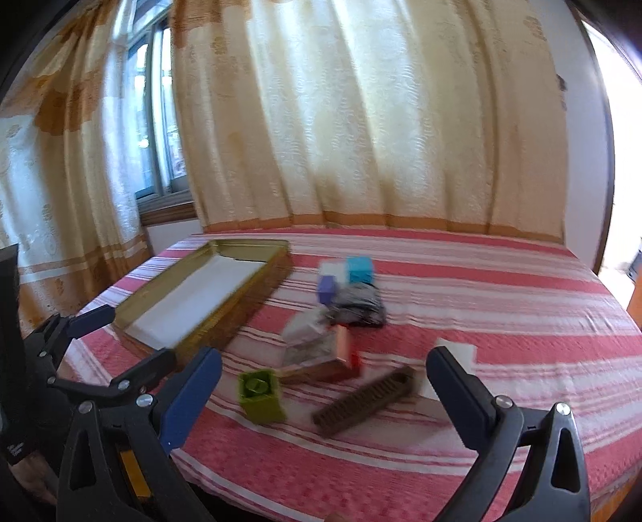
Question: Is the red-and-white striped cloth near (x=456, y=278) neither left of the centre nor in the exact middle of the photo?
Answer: yes

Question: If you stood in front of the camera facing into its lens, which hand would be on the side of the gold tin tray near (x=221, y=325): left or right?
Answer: right

